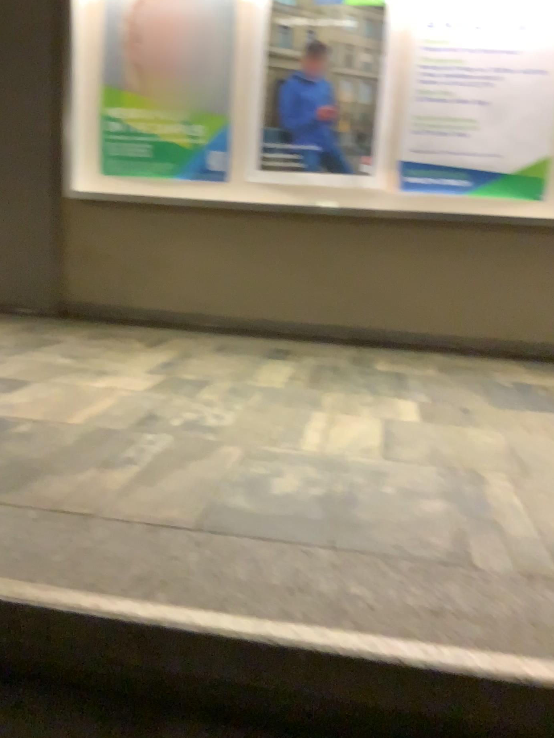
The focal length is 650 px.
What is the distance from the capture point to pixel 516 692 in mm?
967

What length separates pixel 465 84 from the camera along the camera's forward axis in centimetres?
363

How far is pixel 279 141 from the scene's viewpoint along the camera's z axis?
3883mm

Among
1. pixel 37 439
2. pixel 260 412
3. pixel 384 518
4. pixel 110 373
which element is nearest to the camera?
pixel 384 518

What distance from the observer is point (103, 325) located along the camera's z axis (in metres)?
4.04

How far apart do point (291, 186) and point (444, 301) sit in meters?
1.15

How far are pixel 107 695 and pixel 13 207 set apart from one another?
12.1ft

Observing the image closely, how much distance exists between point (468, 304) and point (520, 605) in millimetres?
2929

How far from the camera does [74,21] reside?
3899 millimetres

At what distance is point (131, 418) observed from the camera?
2.09 metres

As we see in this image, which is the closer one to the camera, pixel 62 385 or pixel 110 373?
pixel 62 385

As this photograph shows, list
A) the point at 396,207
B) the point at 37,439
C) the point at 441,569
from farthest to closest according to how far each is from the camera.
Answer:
the point at 396,207 > the point at 37,439 > the point at 441,569

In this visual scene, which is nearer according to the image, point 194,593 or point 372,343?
point 194,593

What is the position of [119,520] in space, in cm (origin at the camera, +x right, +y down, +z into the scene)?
(-33, 32, 136)

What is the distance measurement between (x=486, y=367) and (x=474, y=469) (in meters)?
1.65

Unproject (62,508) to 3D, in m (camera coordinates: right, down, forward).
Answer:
(-0.46, 0.30, 1.39)

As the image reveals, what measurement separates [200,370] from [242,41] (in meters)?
2.15

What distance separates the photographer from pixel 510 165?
12.0ft

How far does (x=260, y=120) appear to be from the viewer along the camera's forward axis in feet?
12.8

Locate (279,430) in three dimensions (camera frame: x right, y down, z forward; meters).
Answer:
(0.01, 0.20, 2.10)

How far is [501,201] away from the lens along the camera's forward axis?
12.0 feet

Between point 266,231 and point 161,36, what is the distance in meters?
1.32

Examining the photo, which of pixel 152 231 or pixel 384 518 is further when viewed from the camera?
pixel 152 231
